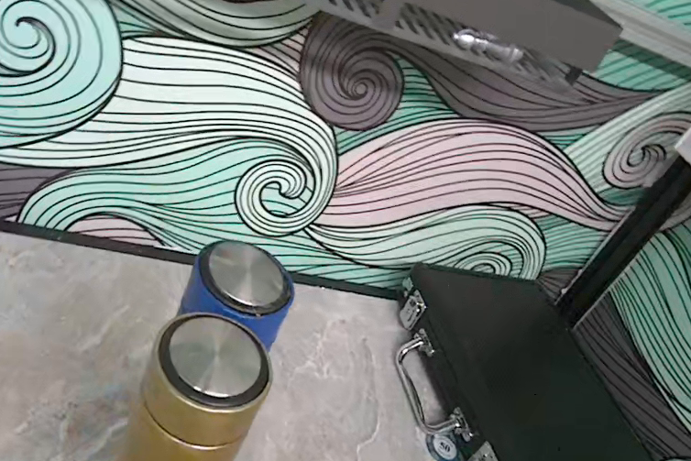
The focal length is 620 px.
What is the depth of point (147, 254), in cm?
71.5
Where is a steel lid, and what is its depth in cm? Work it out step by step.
Pixel: (246, 278)
Opposite edges: (213, 244), (278, 309)
Apparent size = √((278 - 213)² + (309 - 244)²) = 92 px
True size ≈ 5.5 cm
Distance from the camera = focal length × true size / apparent size = 620 × 5.5 / 92 = 37.1 cm
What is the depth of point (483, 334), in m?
0.707
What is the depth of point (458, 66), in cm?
66.7
